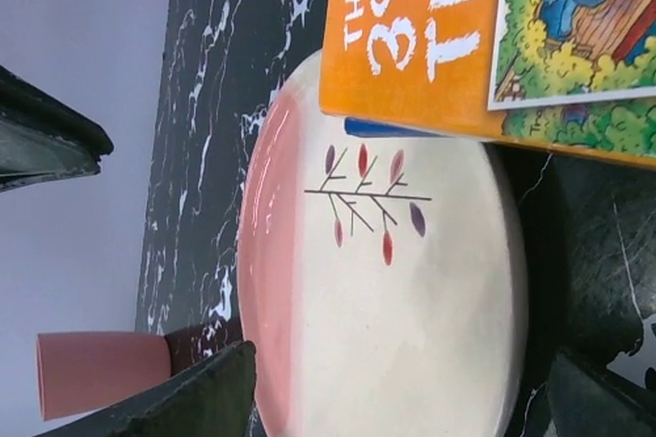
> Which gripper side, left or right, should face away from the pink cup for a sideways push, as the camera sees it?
right
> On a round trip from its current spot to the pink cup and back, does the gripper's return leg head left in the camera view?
no
